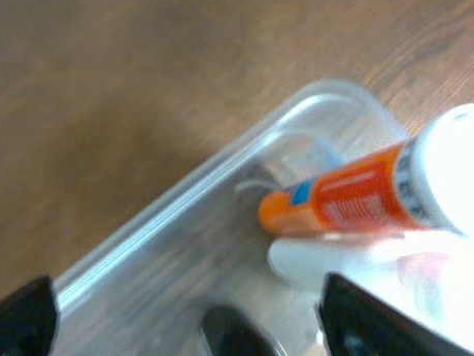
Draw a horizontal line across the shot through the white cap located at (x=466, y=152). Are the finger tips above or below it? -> Below
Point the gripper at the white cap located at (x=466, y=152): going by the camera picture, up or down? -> Up
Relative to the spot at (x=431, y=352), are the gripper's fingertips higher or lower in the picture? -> Higher
